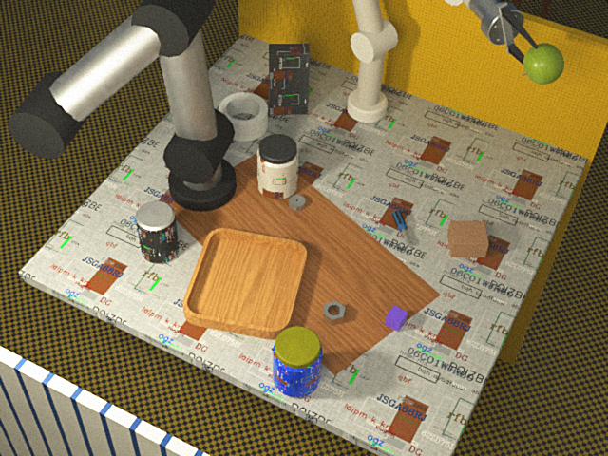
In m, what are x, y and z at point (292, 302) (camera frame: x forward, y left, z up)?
(1.688, 0.022, -0.139)

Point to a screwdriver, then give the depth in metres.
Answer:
(401,225), 1.833 metres

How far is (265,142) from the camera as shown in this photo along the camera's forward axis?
1834 mm

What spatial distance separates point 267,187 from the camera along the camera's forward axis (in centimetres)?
186.5

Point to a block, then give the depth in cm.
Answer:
(396, 318), 167.0 cm

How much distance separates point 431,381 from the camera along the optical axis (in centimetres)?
162.0

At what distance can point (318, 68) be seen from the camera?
2.171 meters

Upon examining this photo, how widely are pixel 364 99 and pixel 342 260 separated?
0.426m

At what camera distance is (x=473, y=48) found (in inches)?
76.67

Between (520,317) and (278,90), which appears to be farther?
(520,317)

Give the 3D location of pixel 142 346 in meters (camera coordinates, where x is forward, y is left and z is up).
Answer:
(2.649, 0.474, -0.346)

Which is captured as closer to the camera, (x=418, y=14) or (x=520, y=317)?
(x=418, y=14)

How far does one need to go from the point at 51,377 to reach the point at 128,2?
8.561ft

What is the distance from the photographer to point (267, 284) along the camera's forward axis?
5.724 feet

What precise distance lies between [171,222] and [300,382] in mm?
399

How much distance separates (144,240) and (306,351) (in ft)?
1.345

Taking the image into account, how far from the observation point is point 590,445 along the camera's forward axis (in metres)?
2.484

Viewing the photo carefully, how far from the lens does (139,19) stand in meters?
1.538

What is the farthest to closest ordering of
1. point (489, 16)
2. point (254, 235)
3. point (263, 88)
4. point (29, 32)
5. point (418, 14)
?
point (29, 32), point (263, 88), point (418, 14), point (254, 235), point (489, 16)
